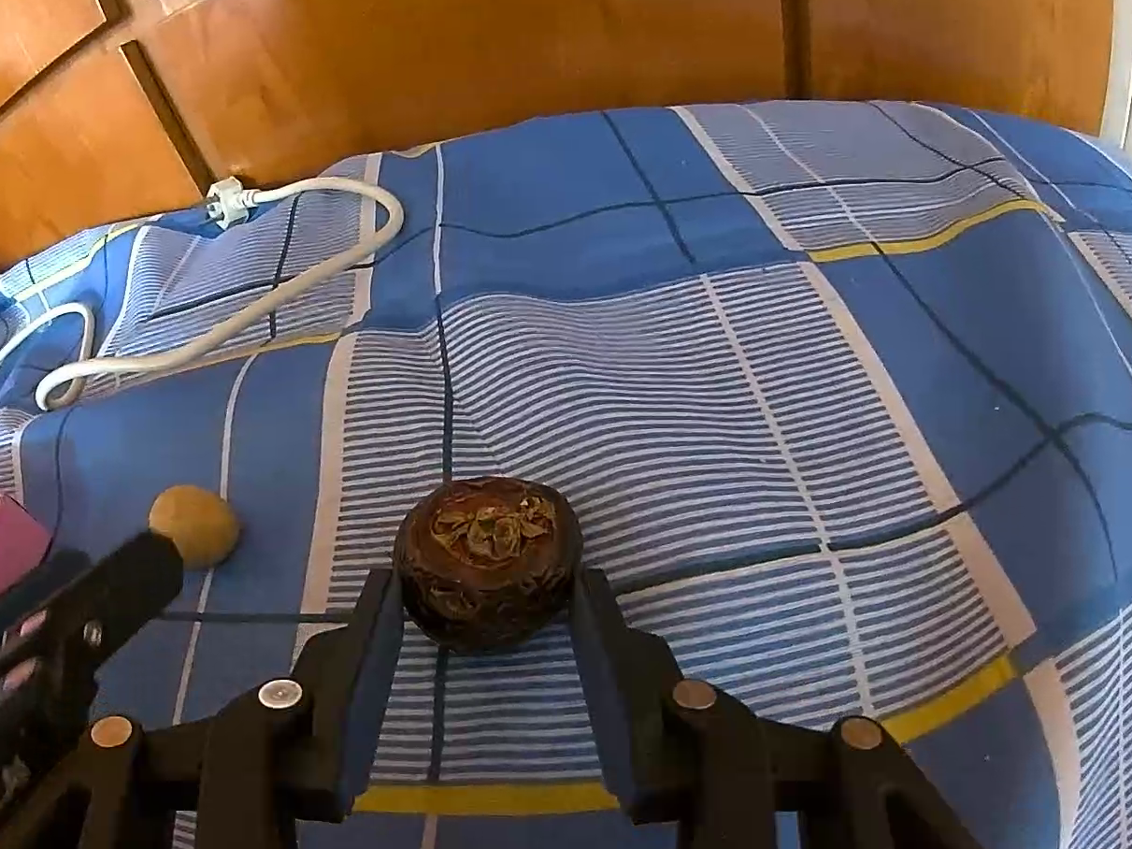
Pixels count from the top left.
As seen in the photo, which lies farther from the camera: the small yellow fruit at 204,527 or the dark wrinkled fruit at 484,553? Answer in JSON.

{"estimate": "small yellow fruit"}

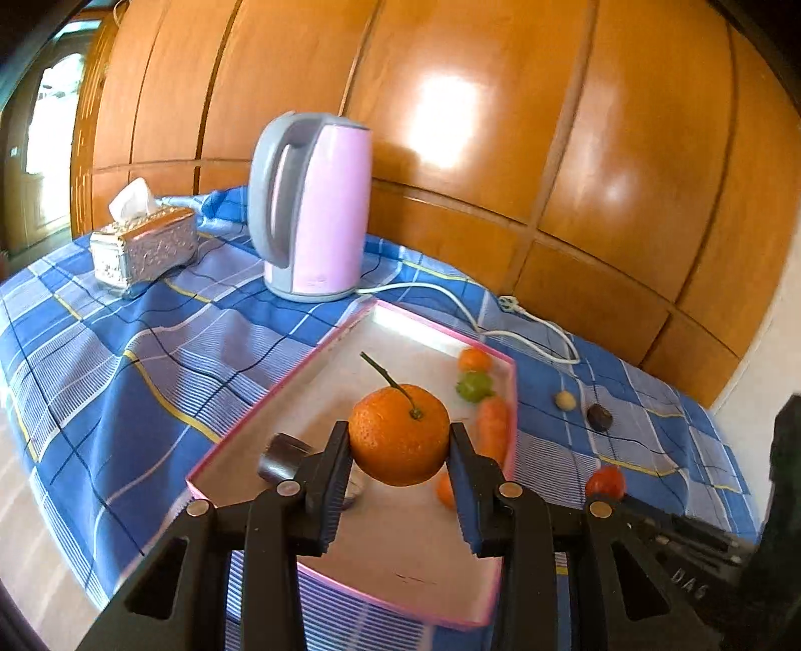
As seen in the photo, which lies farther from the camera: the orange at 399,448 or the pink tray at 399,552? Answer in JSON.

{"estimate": "pink tray"}

